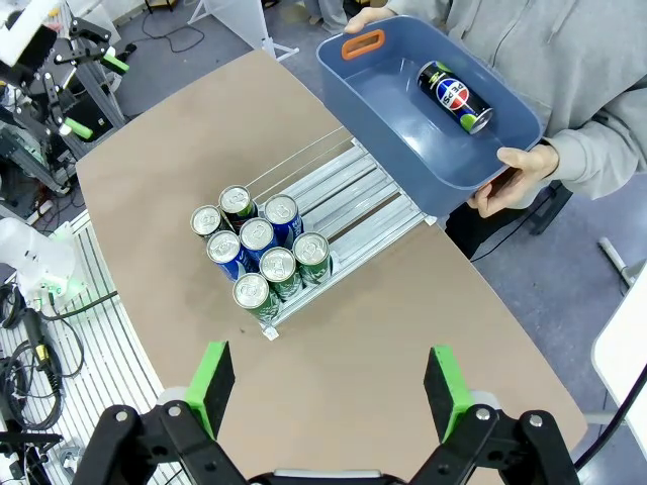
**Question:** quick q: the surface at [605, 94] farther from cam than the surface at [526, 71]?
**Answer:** no

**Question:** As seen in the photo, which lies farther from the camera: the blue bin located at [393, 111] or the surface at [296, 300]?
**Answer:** the surface at [296, 300]

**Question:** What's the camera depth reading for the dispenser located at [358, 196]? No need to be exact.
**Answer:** 69 cm

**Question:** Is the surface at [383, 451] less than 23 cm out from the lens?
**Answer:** no

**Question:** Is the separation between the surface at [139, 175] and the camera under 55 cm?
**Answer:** no

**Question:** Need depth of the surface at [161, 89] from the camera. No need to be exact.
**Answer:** 199 cm

